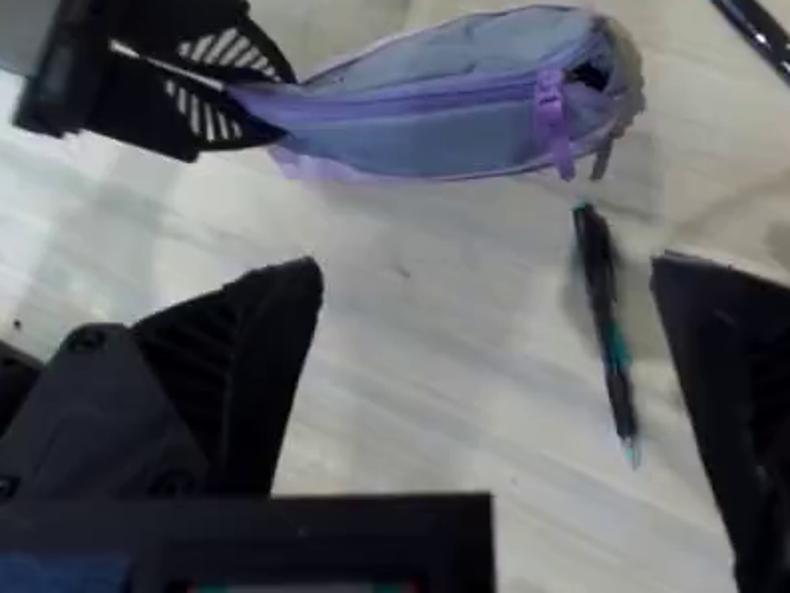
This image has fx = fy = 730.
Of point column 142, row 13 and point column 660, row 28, point column 660, row 28 is lower.
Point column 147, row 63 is 12.8 centimetres above the table.
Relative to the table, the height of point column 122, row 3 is 14.4 centimetres.
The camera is 40.4 centimetres above the table.
